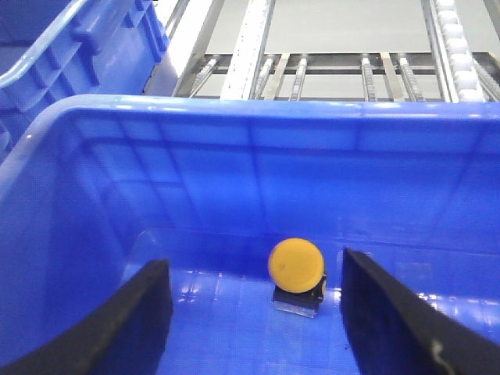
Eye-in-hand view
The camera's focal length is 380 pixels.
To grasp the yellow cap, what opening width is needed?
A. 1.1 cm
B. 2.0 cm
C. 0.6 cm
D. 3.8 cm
D
